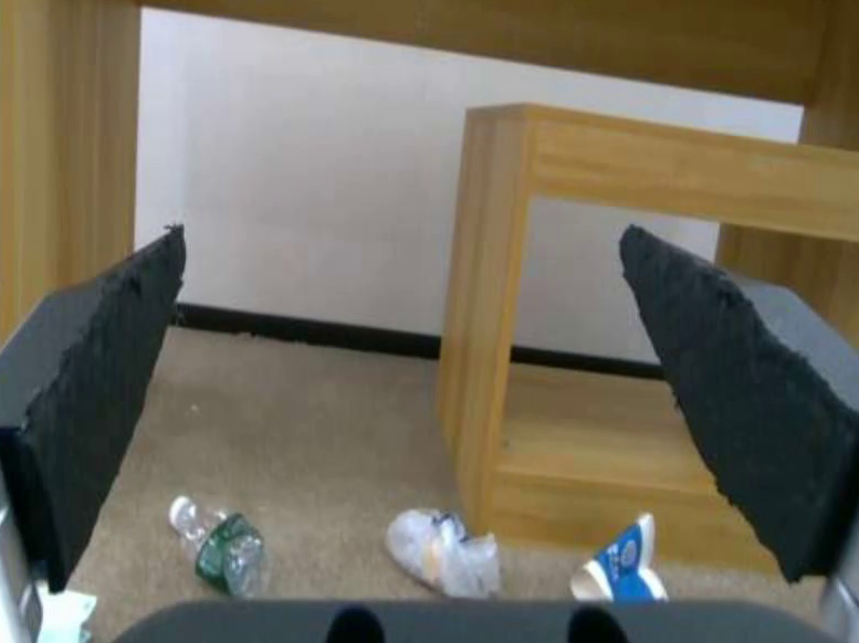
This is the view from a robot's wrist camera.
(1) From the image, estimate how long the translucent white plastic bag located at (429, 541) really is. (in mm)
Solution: about 147 mm
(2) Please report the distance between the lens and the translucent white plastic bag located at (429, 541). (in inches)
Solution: about 26 in
